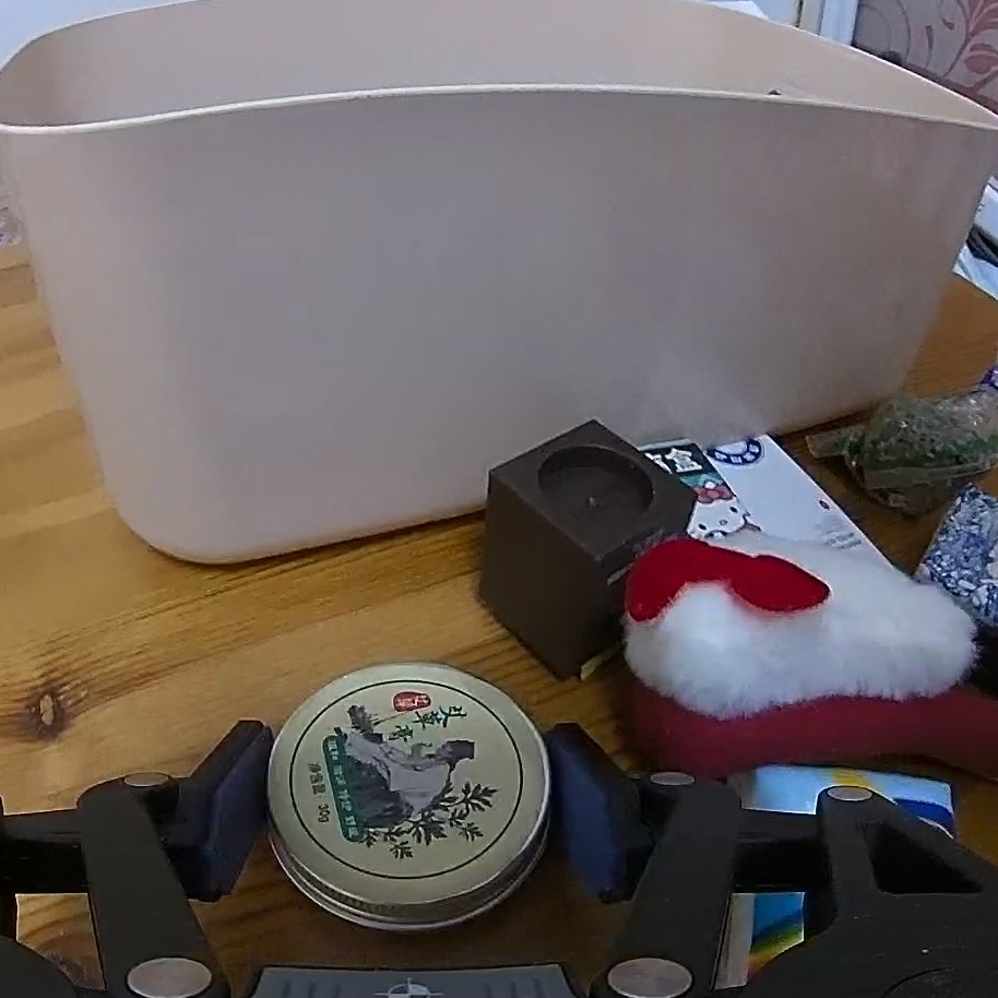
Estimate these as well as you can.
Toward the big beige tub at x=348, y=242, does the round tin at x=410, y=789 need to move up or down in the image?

up

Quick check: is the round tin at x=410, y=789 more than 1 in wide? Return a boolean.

True

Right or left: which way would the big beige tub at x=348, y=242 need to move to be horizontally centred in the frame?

right

